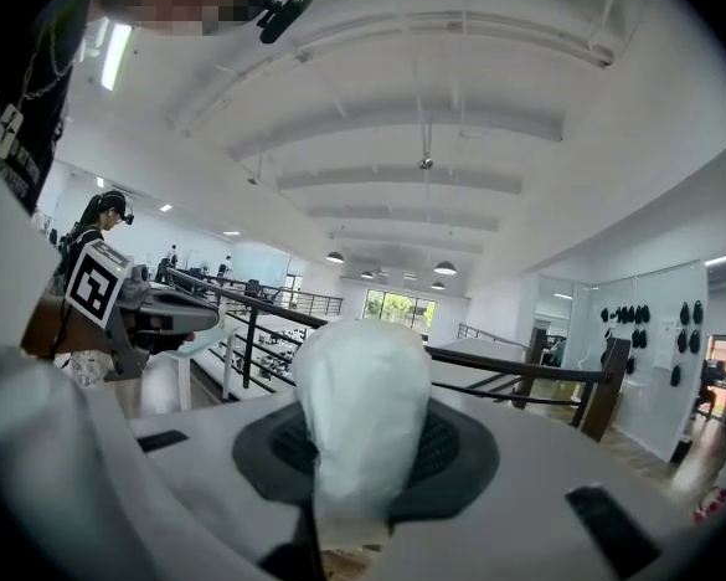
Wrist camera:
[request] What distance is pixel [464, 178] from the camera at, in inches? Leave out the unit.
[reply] 111.2
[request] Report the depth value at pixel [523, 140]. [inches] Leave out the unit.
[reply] 62.4
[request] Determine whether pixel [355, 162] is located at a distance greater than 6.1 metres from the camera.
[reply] no
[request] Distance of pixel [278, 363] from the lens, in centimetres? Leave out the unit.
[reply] 530.8
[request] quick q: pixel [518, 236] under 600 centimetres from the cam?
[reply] yes
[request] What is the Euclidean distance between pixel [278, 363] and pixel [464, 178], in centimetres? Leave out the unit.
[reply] 662.7
